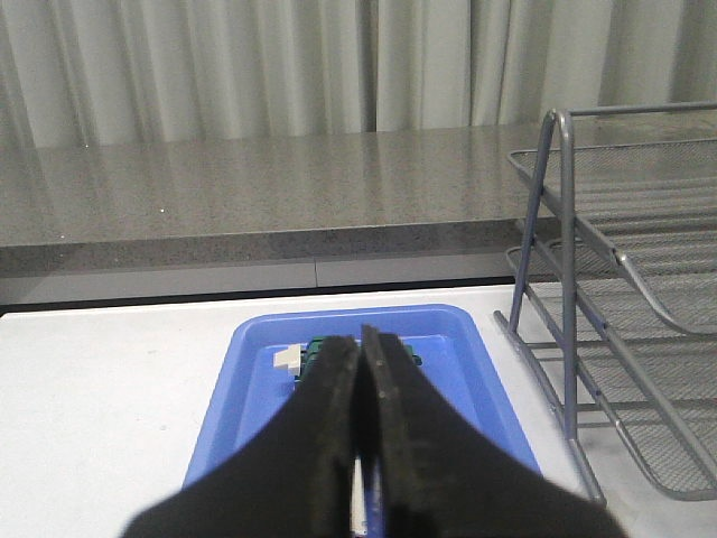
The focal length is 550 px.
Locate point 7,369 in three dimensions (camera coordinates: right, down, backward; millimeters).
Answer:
(-395, 140, -621)

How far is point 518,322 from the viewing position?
603mm

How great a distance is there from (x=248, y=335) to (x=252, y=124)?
0.777 meters

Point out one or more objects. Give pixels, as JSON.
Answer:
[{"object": "speckled grey ledge", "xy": [259, 185]}]

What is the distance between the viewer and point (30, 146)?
130.4 centimetres

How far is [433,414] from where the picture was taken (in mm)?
84

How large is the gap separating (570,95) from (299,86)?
0.622 meters

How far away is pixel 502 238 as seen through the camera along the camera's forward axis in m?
0.718

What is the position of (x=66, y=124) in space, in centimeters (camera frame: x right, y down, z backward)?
(-67.7, -27.5, -128.1)

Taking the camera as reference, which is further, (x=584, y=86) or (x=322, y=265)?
(x=584, y=86)

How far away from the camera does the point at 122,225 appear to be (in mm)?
759

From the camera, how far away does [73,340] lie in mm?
671

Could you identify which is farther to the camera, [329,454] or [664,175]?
[664,175]

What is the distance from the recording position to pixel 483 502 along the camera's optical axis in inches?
2.45

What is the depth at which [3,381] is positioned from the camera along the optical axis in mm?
599

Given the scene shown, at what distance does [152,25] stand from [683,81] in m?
1.185

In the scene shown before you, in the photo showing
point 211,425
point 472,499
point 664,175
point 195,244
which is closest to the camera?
point 472,499

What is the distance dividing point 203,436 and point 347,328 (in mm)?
214
